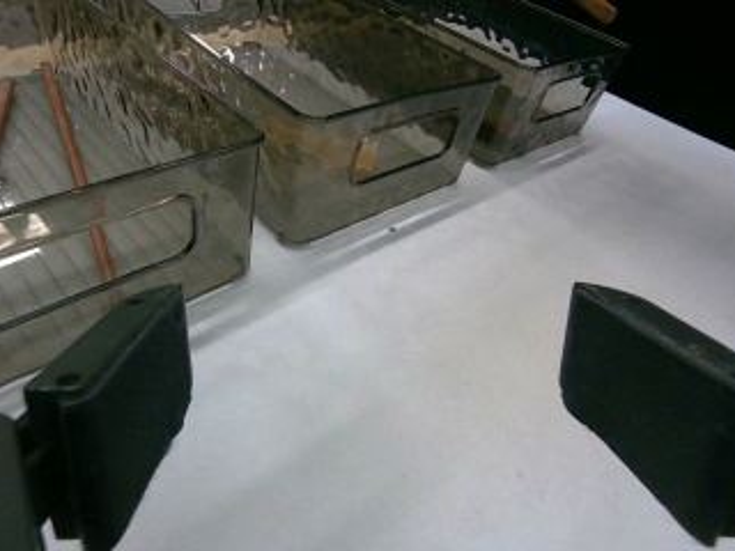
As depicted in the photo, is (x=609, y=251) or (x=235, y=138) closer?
(x=235, y=138)

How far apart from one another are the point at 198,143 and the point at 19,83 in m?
0.20

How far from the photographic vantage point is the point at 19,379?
0.18m

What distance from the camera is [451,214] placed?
0.32m

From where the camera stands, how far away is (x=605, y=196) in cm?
38.5

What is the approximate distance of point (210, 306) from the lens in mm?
225

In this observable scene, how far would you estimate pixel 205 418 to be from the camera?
0.18m

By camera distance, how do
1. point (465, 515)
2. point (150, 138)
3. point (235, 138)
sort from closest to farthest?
1. point (465, 515)
2. point (235, 138)
3. point (150, 138)

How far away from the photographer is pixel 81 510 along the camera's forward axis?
0.06 meters

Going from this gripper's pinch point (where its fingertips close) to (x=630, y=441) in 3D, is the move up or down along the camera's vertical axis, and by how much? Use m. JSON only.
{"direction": "down", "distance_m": 0.021}

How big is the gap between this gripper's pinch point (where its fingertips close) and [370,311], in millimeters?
133

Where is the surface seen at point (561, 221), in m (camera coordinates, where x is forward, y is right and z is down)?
(0.344, 0.130, -0.037)

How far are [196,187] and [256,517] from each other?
0.392 ft

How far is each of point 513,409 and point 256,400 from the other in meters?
0.11

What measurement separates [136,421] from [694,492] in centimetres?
8.1

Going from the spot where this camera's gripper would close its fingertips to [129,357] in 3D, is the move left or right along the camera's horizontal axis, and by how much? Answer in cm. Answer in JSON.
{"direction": "left", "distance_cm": 3.7}

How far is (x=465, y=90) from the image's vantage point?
0.926 feet

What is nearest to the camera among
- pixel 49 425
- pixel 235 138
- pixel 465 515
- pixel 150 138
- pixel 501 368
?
pixel 49 425

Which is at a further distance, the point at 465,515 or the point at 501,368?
the point at 501,368

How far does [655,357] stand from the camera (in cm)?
7.8

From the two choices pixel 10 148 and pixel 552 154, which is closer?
pixel 10 148

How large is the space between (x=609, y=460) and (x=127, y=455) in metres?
0.20

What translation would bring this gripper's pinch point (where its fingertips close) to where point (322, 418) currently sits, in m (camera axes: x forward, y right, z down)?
(0.083, -0.021, 0.050)

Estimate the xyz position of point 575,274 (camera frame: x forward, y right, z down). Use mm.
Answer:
(303, 123, -1)

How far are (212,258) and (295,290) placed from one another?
0.149 ft

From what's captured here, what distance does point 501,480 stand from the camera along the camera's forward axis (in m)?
0.19

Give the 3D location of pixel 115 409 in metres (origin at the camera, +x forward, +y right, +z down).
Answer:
(0.063, -0.033, 0.018)
